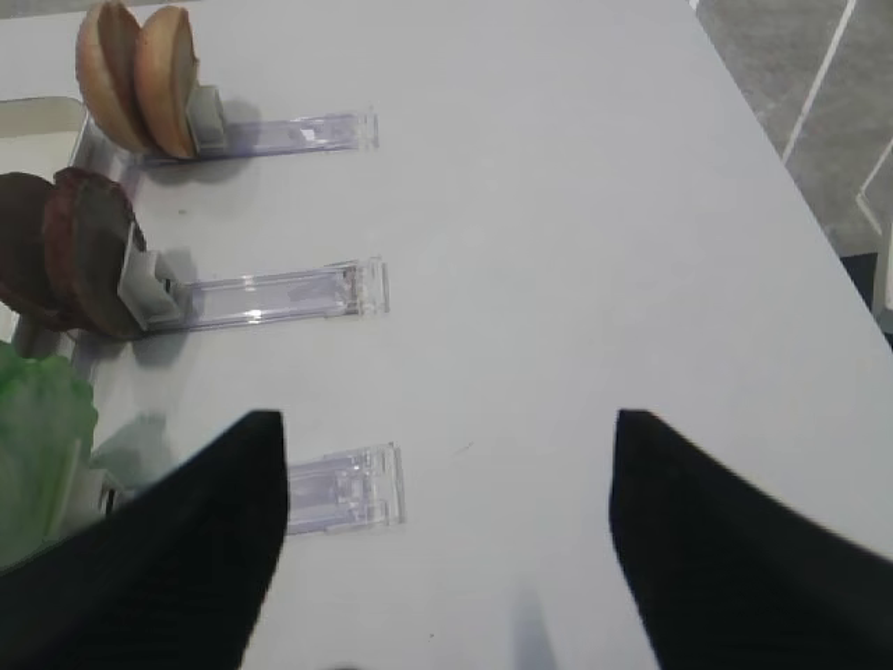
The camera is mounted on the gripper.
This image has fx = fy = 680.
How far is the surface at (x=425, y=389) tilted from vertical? 90°.
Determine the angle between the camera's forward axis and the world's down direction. 35°.
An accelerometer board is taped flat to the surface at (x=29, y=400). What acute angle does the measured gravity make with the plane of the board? 7°.
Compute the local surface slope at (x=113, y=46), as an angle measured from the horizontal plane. 71°.
